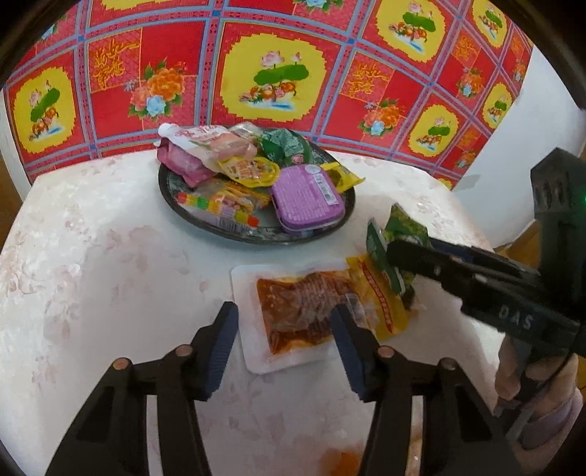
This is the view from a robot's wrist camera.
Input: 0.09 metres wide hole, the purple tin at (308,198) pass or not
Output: yep
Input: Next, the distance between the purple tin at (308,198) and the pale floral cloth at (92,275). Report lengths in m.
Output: Estimated: 0.164 metres.
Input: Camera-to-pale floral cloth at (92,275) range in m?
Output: I'd estimate 0.112 metres.
